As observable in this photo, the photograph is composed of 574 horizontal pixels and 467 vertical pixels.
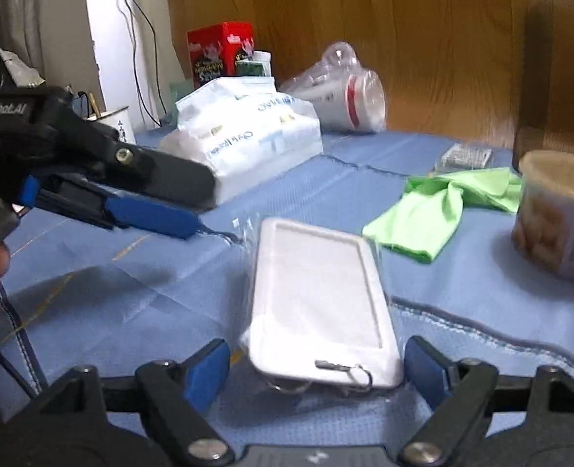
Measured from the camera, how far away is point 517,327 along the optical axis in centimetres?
14.4

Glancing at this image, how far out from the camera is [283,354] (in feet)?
0.362

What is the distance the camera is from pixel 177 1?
25.63 inches

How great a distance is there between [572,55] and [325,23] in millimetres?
357

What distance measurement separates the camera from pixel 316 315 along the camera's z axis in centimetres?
12.7

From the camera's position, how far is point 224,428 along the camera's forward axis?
0.420 ft

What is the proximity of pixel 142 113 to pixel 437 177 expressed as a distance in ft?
2.994

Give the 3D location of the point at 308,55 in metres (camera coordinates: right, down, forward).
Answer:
(0.029, -0.286, 0.544)

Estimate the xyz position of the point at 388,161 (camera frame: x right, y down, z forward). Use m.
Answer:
(0.098, -0.072, 0.347)

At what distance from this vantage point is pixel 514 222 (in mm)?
201

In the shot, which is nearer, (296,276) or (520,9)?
(296,276)

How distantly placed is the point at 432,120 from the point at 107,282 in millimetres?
447

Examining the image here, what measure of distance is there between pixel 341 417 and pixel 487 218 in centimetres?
17.9

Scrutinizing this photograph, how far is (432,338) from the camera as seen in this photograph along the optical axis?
15.1 cm

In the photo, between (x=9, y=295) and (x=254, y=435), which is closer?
(x=254, y=435)

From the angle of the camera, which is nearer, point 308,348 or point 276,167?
point 308,348

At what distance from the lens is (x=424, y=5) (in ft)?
1.325
